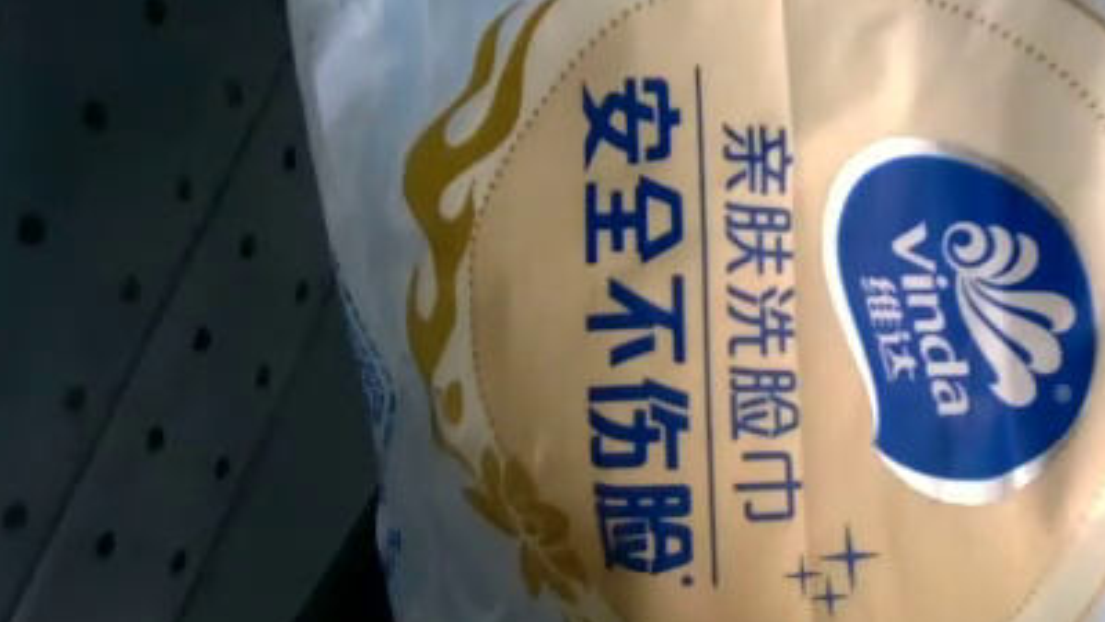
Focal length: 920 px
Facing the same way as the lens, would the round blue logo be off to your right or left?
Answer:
right
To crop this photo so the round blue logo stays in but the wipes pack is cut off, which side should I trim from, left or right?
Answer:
left
